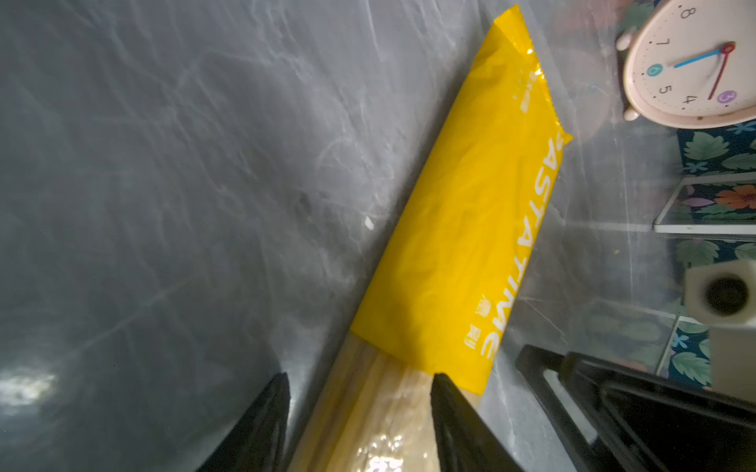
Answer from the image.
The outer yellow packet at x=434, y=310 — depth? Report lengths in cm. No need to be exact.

About 11 centimetres.

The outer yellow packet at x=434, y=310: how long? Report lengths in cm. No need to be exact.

About 15 centimetres.

